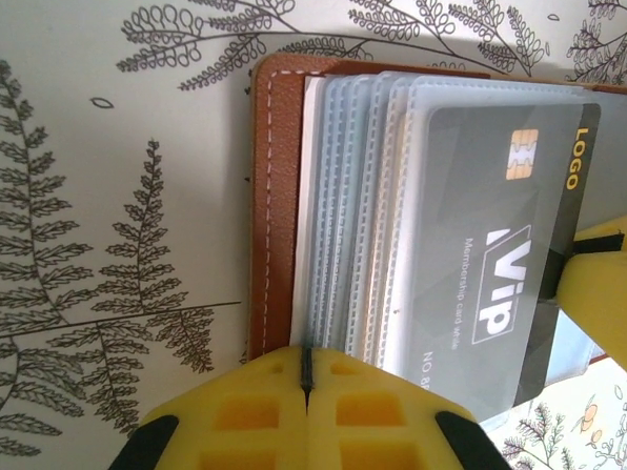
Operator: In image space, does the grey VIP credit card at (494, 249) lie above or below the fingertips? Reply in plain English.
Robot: The grey VIP credit card at (494, 249) appears above the fingertips in the camera image.
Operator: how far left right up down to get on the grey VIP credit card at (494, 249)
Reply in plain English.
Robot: Roughly 0.045 m to the right and 0.022 m up.
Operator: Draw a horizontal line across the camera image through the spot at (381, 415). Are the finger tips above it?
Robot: Yes.
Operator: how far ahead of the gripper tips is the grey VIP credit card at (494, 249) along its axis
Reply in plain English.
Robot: Around 0.016 m to go.
